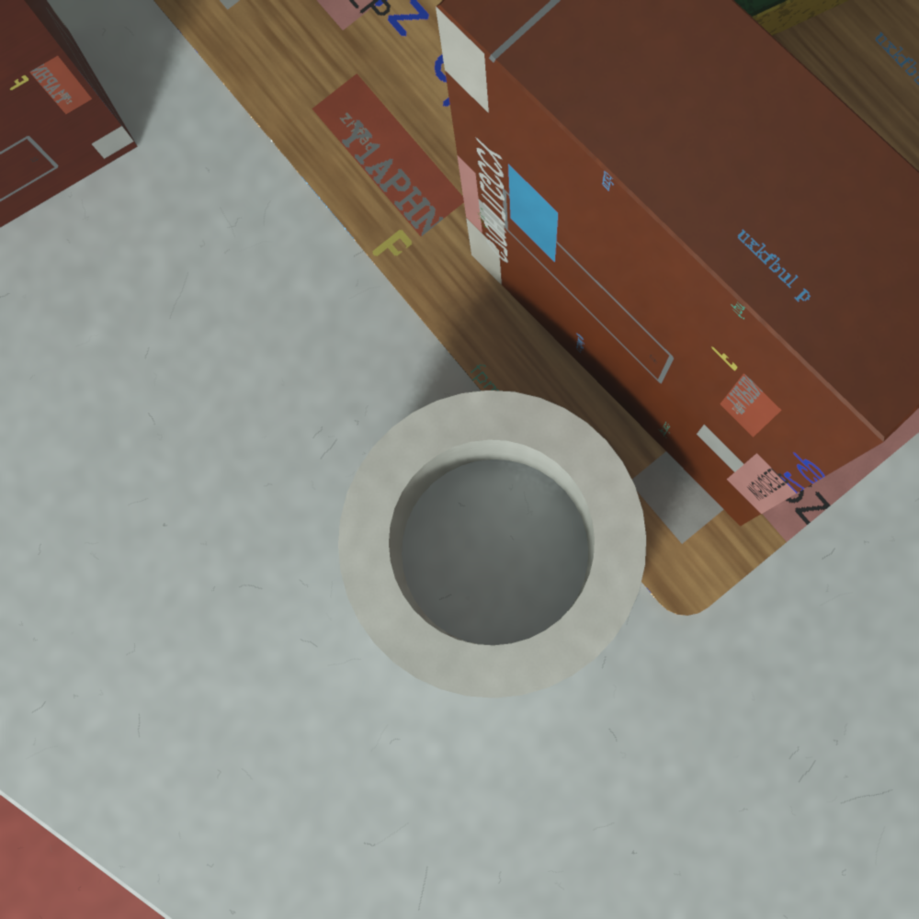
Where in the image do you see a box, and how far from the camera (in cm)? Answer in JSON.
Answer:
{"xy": [693, 229], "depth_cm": 30.7}

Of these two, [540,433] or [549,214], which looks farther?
[540,433]

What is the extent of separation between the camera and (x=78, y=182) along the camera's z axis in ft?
1.772

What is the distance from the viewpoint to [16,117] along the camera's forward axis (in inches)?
18.65

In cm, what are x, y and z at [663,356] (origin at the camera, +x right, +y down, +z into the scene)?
(6.6, -3.3, 39.8)

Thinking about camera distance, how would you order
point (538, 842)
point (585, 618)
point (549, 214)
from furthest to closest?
point (538, 842) > point (585, 618) > point (549, 214)

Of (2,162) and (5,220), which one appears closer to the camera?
(2,162)

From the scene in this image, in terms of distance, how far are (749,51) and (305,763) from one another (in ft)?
1.051

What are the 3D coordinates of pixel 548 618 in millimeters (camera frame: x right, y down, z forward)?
(36, 64, 500)

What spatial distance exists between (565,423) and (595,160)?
0.531ft

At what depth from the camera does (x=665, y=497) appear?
0.503 meters

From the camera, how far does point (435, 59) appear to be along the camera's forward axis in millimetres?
537

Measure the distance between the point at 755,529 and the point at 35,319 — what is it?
1.038 feet

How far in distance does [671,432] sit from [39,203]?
0.290 meters

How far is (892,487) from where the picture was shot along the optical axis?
0.500 meters

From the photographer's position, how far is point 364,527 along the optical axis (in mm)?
459

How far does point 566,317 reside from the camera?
468mm

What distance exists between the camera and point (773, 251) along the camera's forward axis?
30.5 centimetres
